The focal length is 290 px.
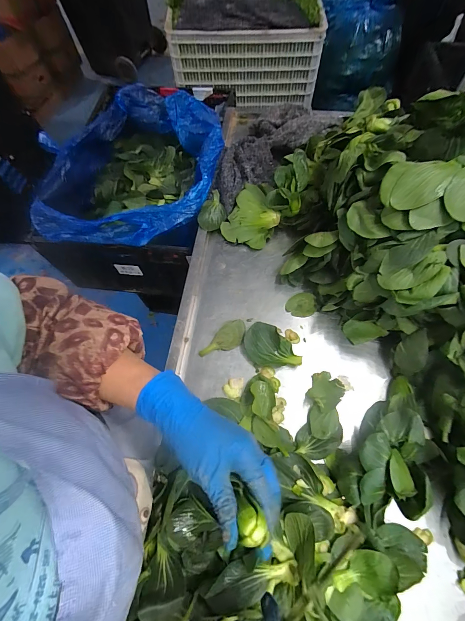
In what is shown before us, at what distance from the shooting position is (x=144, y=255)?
0.68 metres

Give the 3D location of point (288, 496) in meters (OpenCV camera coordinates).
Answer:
(0.072, 0.239, 0.378)

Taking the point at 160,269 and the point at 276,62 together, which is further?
the point at 276,62

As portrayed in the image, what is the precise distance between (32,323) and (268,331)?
33.2 cm

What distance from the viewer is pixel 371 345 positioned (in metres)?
0.50

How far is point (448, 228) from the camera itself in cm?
35.8

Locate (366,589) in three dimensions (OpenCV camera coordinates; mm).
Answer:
(157, 327, 344)

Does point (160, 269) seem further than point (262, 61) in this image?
No

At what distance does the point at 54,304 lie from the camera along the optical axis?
30.6 centimetres

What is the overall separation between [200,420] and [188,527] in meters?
0.18

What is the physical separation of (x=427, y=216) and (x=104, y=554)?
1.505 feet

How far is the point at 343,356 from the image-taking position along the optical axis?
492 millimetres

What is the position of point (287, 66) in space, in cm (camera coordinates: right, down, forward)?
(23.2, -103.4, 121.5)

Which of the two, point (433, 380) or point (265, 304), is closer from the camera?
point (433, 380)

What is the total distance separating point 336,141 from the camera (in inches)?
20.60

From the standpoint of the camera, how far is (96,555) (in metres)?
0.19

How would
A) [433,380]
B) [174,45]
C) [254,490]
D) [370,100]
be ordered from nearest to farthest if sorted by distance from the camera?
[254,490]
[433,380]
[370,100]
[174,45]

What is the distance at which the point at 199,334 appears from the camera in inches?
20.39

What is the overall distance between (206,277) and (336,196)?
0.874ft

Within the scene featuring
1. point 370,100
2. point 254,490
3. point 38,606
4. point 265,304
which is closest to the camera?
point 38,606

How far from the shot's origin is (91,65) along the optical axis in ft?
6.55

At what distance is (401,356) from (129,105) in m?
0.94

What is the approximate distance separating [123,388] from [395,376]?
409 mm
